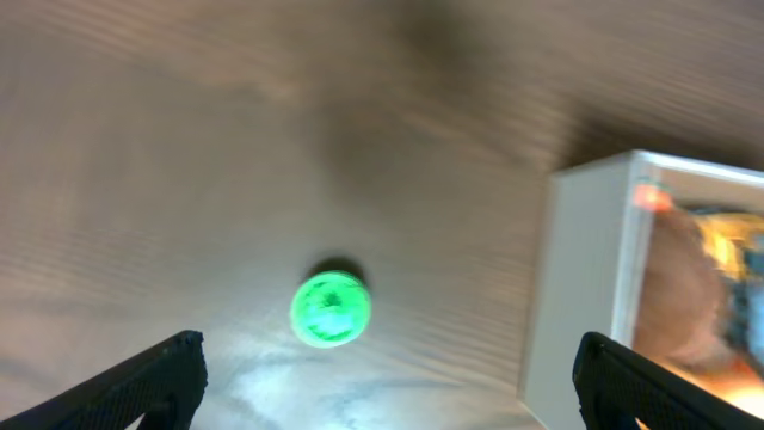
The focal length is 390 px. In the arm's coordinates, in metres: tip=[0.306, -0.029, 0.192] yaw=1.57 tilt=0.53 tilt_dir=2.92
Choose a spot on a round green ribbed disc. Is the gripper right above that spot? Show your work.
Round green ribbed disc: at (332, 302)
Spot straight below the gripper: (349, 277)
Error right in the image: about -0.011 m
Error up in the image: about -0.017 m
Image right, in the arm's axes = (cos(yaw), sin(yaw)) = (cos(1.57), sin(1.57)) = (0.001, 1.000)
Image up, in the arm's axes = (-sin(yaw), cos(yaw)) = (-1.000, 0.001)
Move = error right * image right + error up * image up = -0.011 * (0.001, 1.000) + (-0.017) * (-1.000, 0.001) = (0.017, -0.011) m
Target = tip + move = (0.306, -0.029) + (0.017, -0.011) = (0.323, -0.040) m
Length of the move = sqrt(0.017^2 + (-0.011)^2) = 0.02025 m
Lined up (within 0.02 m)? 0.02025 >= 0.02, so no
